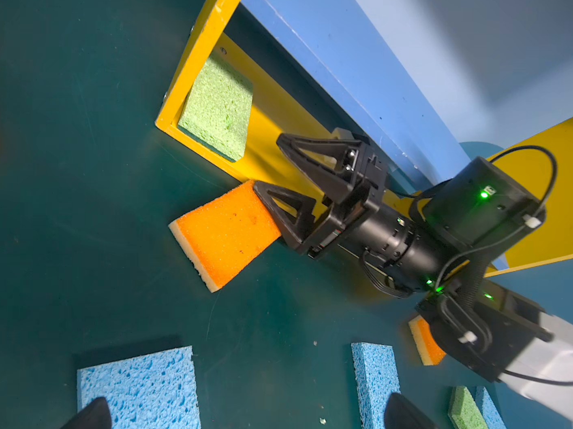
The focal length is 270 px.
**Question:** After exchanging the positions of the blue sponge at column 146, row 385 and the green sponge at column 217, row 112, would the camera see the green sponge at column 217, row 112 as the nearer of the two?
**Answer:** yes

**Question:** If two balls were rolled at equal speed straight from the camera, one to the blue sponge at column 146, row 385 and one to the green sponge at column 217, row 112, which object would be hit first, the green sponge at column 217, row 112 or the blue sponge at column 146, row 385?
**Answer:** the blue sponge

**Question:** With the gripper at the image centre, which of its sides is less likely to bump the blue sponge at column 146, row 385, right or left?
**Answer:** right

